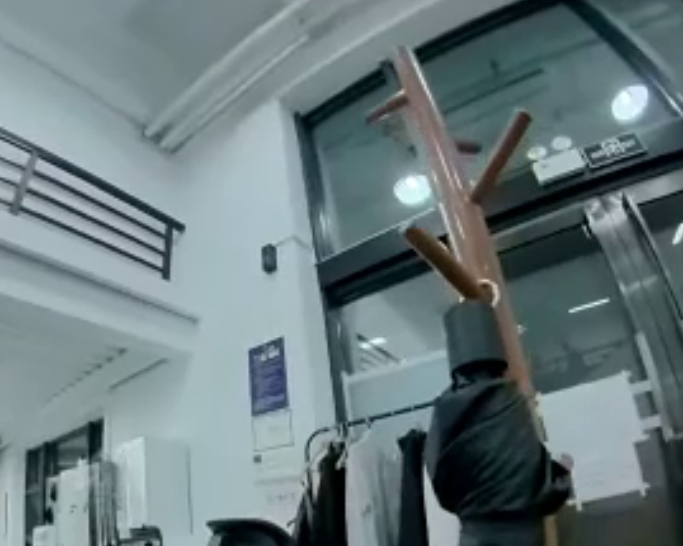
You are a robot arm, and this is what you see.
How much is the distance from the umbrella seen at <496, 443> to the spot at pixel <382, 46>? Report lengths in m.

3.54

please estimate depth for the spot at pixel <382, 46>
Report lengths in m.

3.13

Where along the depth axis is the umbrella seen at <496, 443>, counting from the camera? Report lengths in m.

0.20

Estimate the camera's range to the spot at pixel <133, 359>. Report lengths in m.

2.93

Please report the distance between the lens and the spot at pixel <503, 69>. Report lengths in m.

2.75

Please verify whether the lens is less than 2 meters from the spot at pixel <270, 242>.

no

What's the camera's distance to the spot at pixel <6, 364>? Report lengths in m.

2.73

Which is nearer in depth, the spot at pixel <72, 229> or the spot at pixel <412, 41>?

spot at pixel <72, 229>

